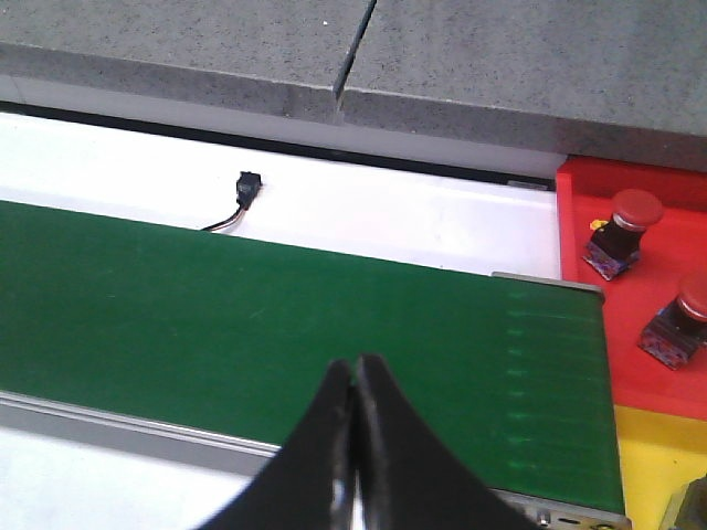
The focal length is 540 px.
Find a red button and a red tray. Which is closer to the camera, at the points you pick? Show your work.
Red button: at (636, 207), depth ≈ 42.9 cm
Red tray: at (674, 245), depth ≈ 50.5 cm
Compare the depths: 42.9 < 50.5
Answer: red button
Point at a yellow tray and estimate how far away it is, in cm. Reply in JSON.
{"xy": [661, 446], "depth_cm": 38.3}
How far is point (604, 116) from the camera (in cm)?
47.2
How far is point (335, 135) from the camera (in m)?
0.559
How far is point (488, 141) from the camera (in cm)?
50.8
